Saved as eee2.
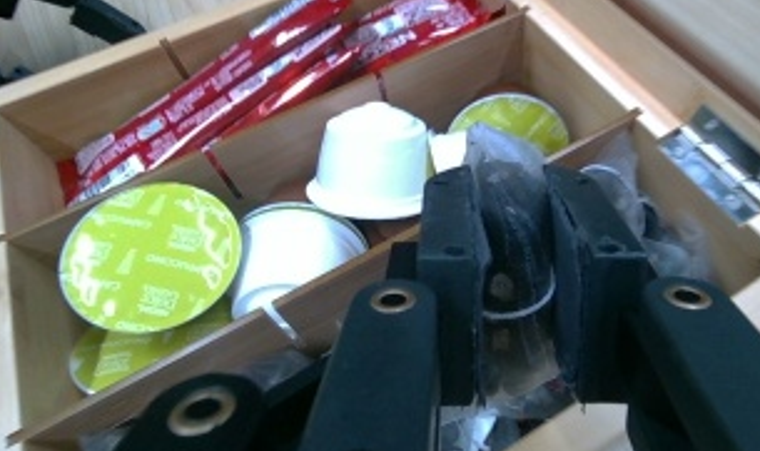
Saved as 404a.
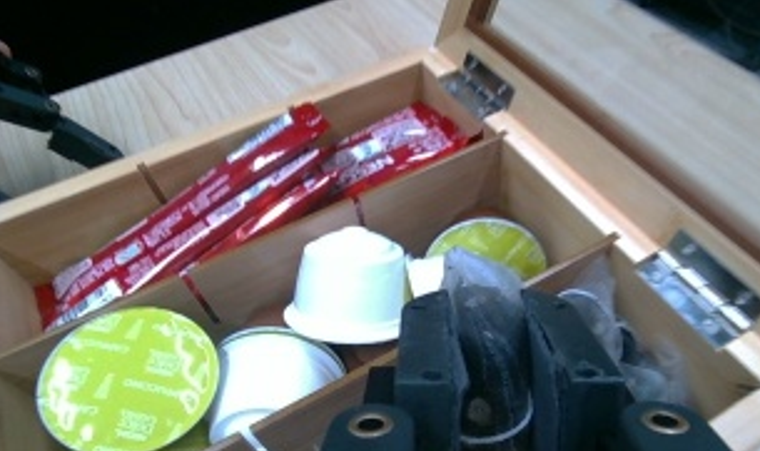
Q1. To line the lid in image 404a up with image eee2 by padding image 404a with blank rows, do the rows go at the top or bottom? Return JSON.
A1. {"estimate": "bottom"}

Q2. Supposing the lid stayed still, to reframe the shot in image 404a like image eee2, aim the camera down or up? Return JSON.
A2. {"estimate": "down"}

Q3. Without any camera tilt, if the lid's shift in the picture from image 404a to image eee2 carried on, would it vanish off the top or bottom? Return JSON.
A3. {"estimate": "top"}

